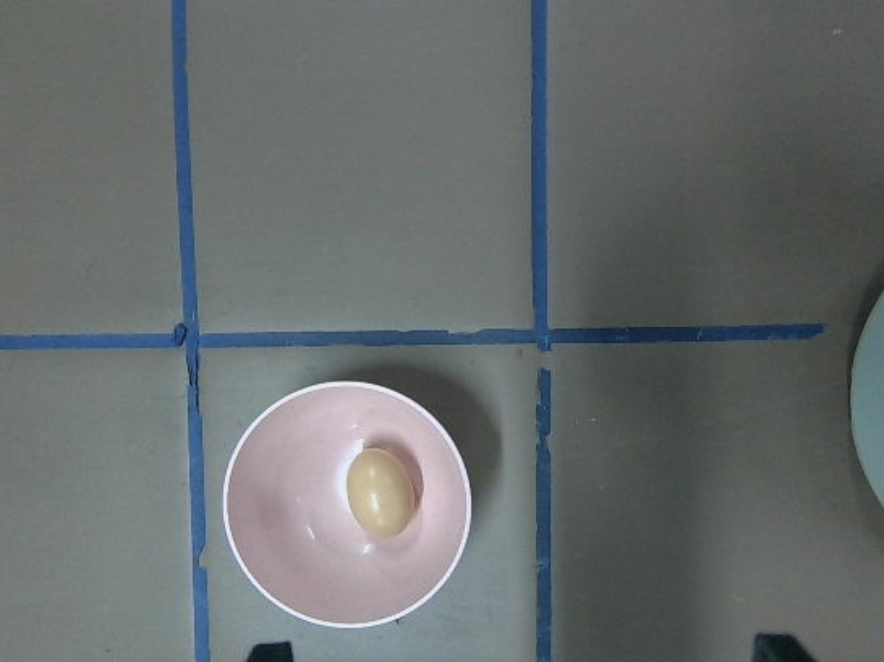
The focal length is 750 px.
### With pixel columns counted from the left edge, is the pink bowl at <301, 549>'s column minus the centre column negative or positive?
Negative.

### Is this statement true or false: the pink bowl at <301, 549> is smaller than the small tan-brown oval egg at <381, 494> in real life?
False.

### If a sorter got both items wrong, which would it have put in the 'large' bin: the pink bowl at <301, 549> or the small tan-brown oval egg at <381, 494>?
The small tan-brown oval egg.

